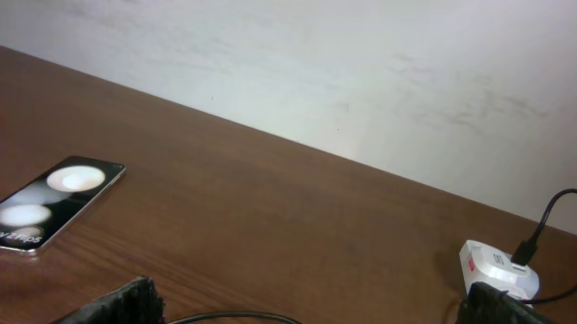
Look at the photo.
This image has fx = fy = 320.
Looking down from my wrist, is the phone off to my left? Return a boolean. Answer: true
to reach the white plug block located at (488, 266) do the jaws go right? Return a boolean. Answer: true
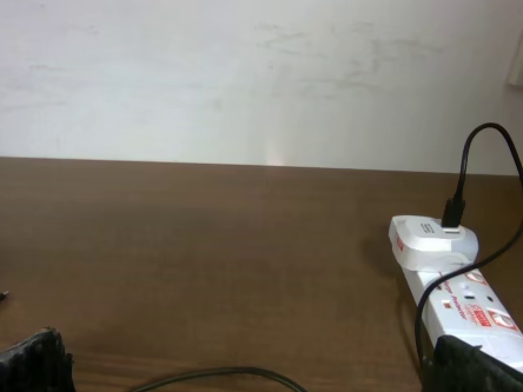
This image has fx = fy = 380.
Looking down from my wrist, is the white plug block located at (464, 313) off to my left? Return a boolean. Answer: false
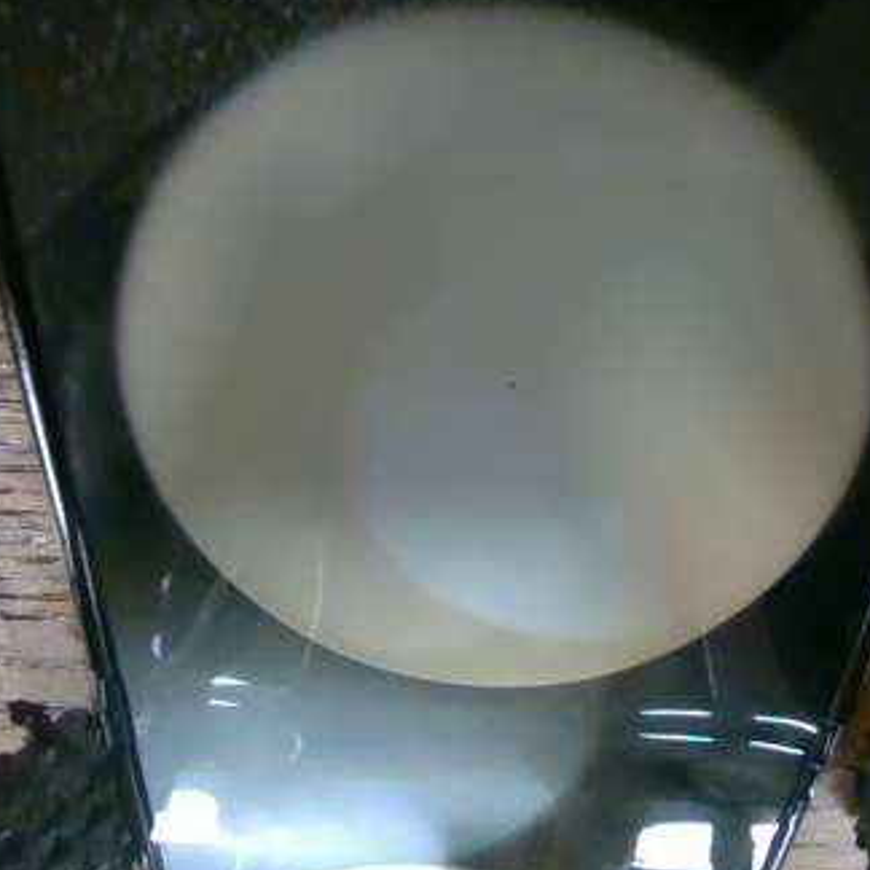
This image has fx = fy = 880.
Looking down from my wrist, is the phone off to my left? Return a boolean. Answer: true
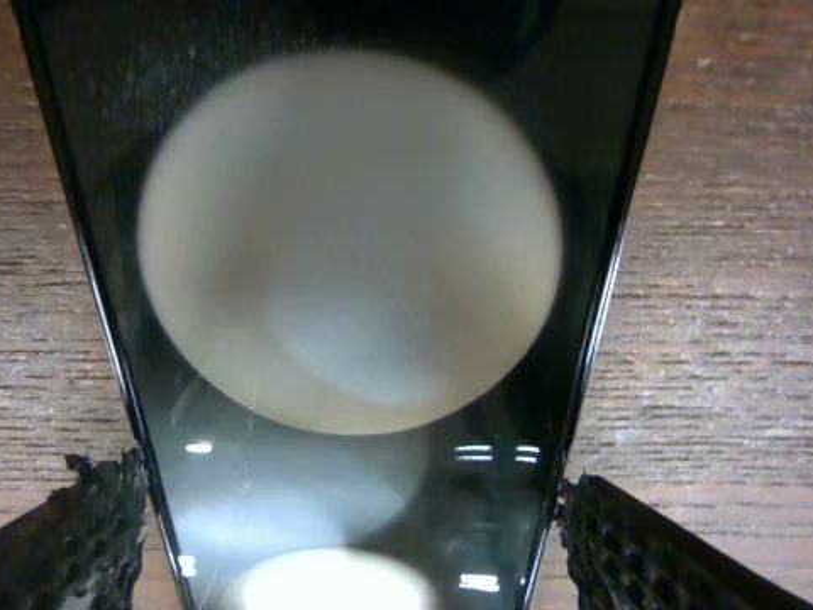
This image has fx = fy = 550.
Looking down from my wrist, is the phone off to my left? Return a boolean. Answer: false
